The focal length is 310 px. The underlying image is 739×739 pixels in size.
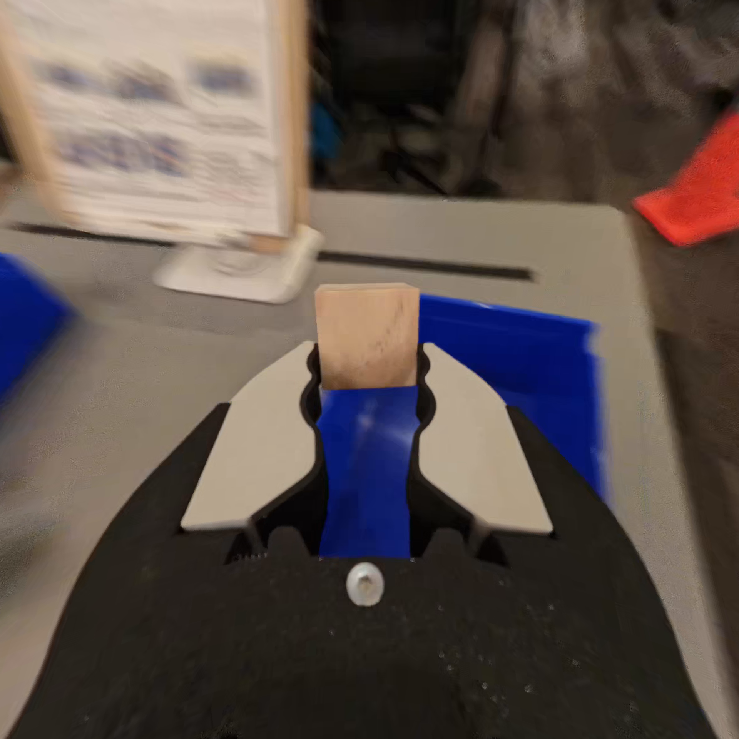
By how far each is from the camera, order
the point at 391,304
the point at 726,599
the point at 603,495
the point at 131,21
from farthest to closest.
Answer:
the point at 726,599
the point at 131,21
the point at 603,495
the point at 391,304

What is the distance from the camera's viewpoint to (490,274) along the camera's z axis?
1.476 ft

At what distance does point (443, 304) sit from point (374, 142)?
7.147 feet

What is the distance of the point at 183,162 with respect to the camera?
31.5cm

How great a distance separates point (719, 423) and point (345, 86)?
175.7 cm

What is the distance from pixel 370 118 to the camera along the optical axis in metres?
1.319

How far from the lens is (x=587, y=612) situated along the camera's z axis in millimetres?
50

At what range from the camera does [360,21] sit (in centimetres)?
102.4

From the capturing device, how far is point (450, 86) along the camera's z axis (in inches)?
43.56

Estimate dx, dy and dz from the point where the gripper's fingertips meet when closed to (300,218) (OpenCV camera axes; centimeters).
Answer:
(-7.1, -14.6, 17.7)

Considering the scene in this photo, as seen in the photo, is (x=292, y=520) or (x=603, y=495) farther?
(x=603, y=495)

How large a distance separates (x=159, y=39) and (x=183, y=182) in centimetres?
10.8

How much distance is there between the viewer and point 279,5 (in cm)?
24.3

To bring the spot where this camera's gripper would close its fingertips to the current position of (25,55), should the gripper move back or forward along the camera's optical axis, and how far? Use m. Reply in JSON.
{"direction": "forward", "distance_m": 0.161}

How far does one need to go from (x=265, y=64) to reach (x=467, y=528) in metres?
0.369

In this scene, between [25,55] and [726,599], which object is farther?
[726,599]

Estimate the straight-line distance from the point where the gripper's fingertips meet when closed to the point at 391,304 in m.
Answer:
0.031

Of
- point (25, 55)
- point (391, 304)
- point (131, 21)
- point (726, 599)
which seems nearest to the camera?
point (391, 304)

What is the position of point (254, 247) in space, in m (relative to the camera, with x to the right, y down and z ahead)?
(-0.128, -0.136, 0.346)

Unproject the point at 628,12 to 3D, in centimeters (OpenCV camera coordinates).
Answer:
(222.3, -306.3, 266.3)

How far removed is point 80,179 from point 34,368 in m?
0.269

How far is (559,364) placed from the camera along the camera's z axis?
12.25 inches

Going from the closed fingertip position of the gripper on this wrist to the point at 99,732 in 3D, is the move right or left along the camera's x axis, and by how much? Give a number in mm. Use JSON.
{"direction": "left", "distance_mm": 31}

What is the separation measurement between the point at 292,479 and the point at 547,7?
2360 millimetres

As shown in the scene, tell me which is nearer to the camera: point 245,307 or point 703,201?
point 245,307

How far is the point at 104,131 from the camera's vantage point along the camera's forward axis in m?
0.320

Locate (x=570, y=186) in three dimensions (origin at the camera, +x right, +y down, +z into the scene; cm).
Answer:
(104.7, -95.6, 161.7)
